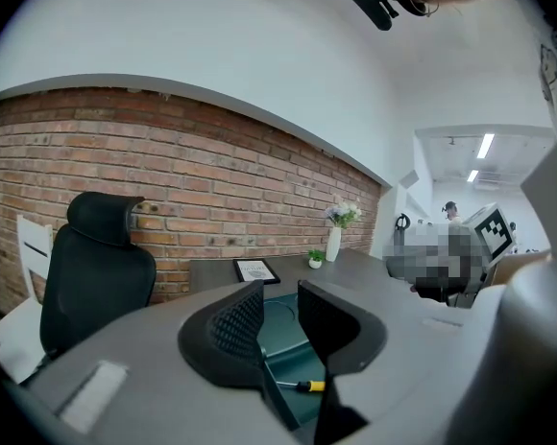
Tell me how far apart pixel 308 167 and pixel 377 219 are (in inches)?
44.33

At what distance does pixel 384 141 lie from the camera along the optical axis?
1013 millimetres

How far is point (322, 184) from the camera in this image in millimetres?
890

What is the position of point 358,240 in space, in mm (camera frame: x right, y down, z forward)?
(760, 177, 1271)

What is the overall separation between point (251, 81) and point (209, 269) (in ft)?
2.527

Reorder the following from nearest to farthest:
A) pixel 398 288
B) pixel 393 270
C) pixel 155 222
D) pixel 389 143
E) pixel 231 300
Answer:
pixel 231 300 → pixel 393 270 → pixel 155 222 → pixel 398 288 → pixel 389 143

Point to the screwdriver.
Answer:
(306, 385)

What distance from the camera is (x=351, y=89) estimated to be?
2.287ft

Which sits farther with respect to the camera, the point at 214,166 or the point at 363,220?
the point at 363,220

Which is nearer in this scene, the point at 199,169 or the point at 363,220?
the point at 199,169

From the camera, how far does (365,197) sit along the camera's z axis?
1.212m

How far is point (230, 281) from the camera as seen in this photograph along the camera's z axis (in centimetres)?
49.0

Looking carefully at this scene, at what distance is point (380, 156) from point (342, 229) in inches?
28.48

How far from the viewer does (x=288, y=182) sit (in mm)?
755

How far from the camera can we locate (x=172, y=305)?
65 mm

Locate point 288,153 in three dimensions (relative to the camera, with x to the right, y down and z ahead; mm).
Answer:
(53, -366, 719)

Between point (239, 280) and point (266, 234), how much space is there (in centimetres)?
29.7

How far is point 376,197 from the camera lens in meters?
1.351
